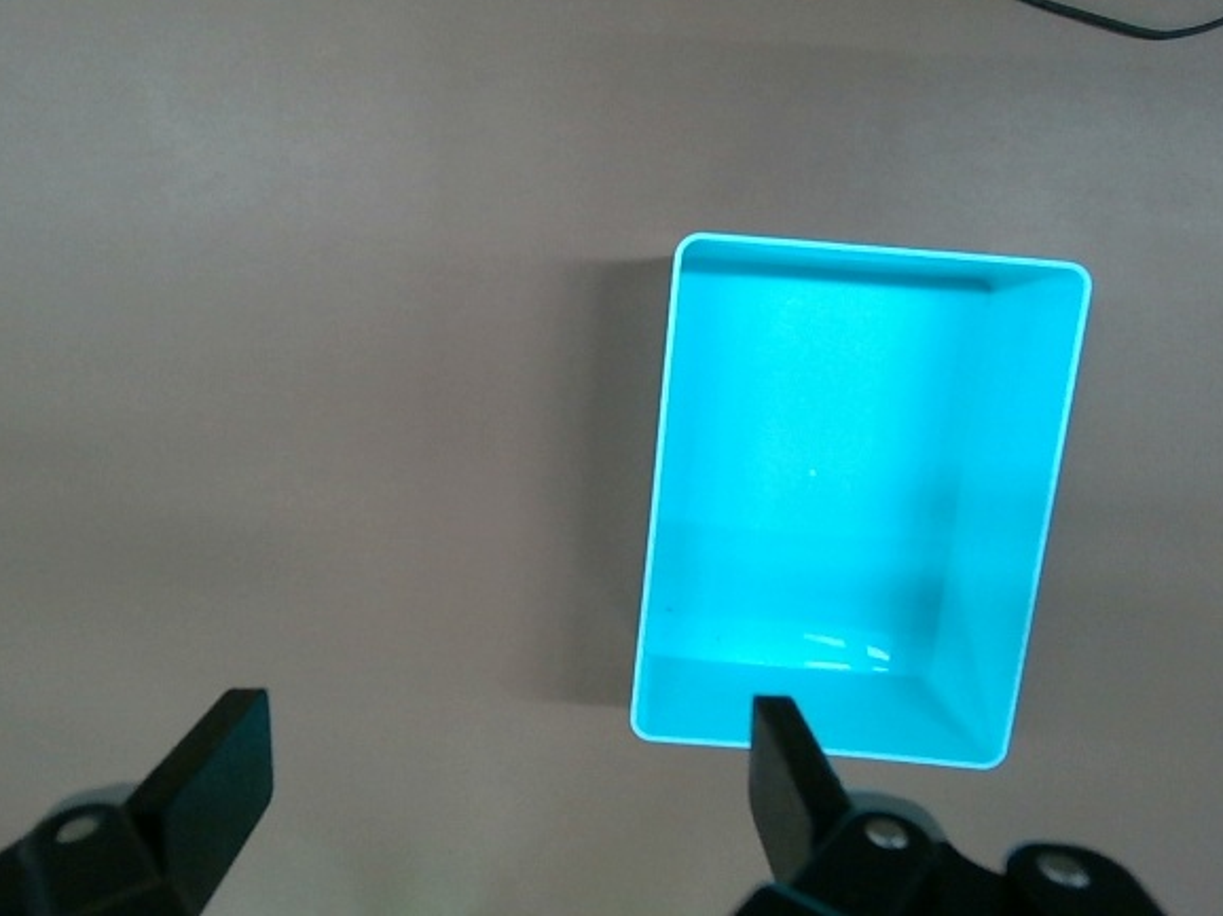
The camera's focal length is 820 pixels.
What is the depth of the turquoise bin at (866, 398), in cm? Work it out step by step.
Real size ~ 24.1 cm
Edge pixels: (655, 481), (1049, 519)
Size in the image = sqrt((1049 - 655)**2 + (519 - 481)**2) = 396 px
Distance from the camera = focal length * real size / size in the image = 820 * 24.1 / 396 = 49.9 cm
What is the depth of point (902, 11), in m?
0.512
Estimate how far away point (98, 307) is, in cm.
56.3
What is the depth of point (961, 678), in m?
0.543
